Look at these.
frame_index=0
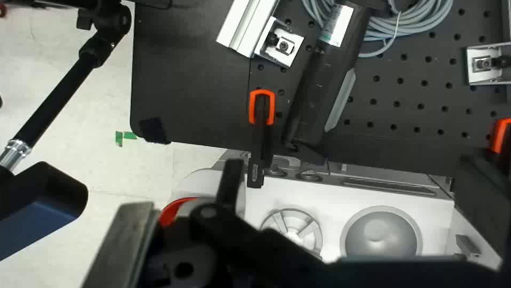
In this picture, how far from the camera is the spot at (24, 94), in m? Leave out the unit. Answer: 1.347
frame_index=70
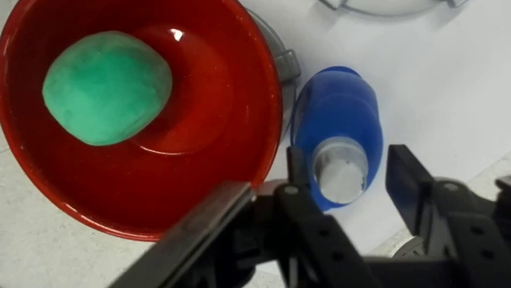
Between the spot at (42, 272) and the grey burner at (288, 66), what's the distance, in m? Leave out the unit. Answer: 0.966
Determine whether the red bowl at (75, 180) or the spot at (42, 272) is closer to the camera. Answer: red bowl at (75, 180)
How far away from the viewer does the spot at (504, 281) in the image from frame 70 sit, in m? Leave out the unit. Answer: 0.077
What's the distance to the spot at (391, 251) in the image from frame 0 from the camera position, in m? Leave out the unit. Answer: 0.776
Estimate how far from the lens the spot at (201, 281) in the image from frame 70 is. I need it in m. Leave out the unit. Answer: 0.097
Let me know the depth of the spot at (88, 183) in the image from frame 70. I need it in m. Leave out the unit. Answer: 0.262
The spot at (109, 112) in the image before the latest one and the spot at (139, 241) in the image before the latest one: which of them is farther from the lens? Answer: spot at (109, 112) in the image before the latest one
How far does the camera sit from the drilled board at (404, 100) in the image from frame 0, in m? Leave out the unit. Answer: 0.417
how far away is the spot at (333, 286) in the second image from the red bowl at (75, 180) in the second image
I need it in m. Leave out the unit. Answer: 0.225
